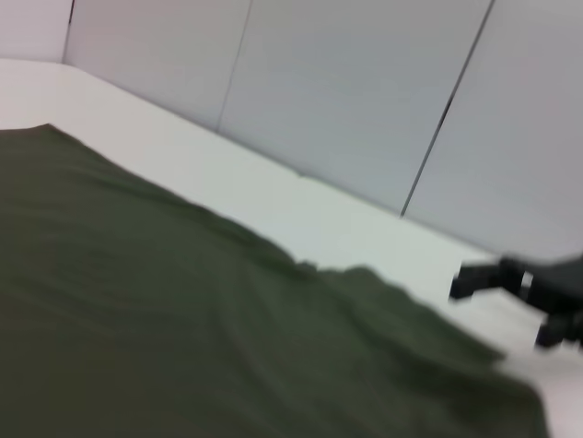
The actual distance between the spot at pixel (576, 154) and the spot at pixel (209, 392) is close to 66.0 cm.
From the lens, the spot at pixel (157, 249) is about 55.2 cm away.
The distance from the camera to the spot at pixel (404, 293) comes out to 61.3 cm.
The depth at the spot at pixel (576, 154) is 80.8 cm.
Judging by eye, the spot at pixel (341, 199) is 92.0 cm from the camera.
